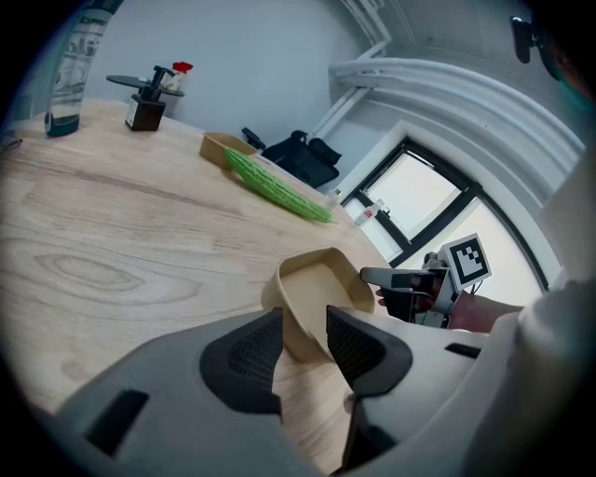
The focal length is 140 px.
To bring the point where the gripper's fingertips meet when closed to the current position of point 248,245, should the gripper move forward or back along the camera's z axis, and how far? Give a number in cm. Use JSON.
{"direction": "forward", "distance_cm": 6.4}

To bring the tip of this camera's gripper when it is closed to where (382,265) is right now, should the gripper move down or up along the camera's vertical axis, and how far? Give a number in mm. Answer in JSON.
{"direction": "down", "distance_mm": 70}

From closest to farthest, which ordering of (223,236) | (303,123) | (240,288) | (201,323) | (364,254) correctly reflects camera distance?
(201,323) < (240,288) < (223,236) < (364,254) < (303,123)

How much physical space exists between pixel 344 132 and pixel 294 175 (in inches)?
40.35

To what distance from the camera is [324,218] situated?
0.365 meters

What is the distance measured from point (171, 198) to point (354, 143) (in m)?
1.753

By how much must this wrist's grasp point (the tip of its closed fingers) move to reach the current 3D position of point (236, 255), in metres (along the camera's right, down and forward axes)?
(-0.082, -0.033, 0.041)

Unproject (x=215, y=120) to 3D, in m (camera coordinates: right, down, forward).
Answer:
(-1.005, -1.386, 1.223)

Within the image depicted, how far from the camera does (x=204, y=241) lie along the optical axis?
0.135 m

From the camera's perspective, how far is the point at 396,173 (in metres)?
1.295

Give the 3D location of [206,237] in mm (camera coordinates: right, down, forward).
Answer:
(-105, -1, 140)

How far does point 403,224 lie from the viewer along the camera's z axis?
1.191 metres

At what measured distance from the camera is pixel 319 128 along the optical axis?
1454 millimetres

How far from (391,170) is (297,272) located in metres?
1.735

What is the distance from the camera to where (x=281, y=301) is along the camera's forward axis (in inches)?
4.71

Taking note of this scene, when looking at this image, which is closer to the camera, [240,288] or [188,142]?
[240,288]

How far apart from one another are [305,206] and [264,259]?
18.4cm

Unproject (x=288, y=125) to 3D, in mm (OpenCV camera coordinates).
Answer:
(-171, -1515, 1594)

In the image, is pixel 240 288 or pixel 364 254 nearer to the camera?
pixel 240 288

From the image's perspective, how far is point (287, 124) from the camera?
157.9cm

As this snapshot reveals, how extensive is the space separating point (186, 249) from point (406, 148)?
1.931m

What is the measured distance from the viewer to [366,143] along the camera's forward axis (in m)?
1.237

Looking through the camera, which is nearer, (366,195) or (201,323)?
(201,323)

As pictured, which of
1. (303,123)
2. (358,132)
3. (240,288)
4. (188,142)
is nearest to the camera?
(240,288)

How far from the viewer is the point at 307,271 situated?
0.204 metres

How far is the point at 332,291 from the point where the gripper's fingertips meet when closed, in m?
0.111

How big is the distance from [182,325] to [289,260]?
112 mm
